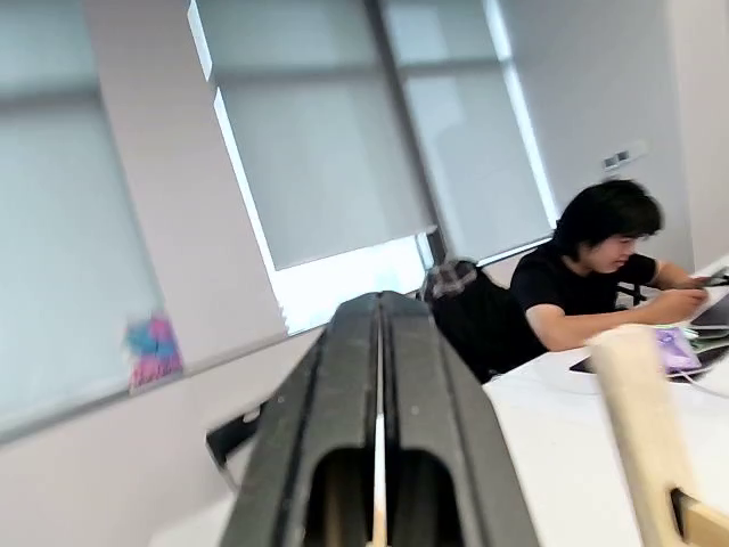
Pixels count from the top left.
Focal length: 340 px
- which one is more distant the surface at (150, 91) or the surface at (586, 463)
- My answer is the surface at (150, 91).
- How much more distant than the surface at (614, 246) is the surface at (83, 282)?
- 52.4 cm, approximately.
- From where this photo was taken, how far away is the surface at (72, 199)?
- 144.4 cm from the camera.
